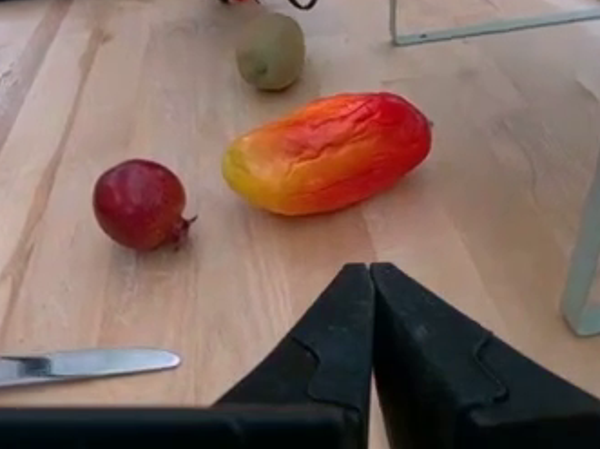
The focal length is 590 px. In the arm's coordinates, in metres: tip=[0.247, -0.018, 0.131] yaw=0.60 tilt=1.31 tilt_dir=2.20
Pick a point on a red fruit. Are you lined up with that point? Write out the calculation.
Red fruit: at (138, 192)
Going straight down, the gripper lands: below the picture
Error right in the picture ≈ -0.111 m
Error up in the picture ≈ 0.167 m
Picture right, in the arm's axes = (cos(yaw), sin(yaw)) = (cos(0.60), sin(0.60)) = (0.825, 0.565)
Picture up, in the arm's axes = (-sin(yaw), cos(yaw)) = (-0.565, 0.825)
Move = error right · picture right + error up · picture up = -0.111 · (0.825, 0.565) + 0.167 · (-0.565, 0.825) = (-0.186, 0.075) m
Target = tip + move = (0.247, -0.018) + (-0.186, 0.075) = (0.061, 0.057) m
Distance to move = √((-0.186)² + 0.075²) = 0.201 m
Lined up (within 0.02 m)? 0.201 ≥ 0.02, so no
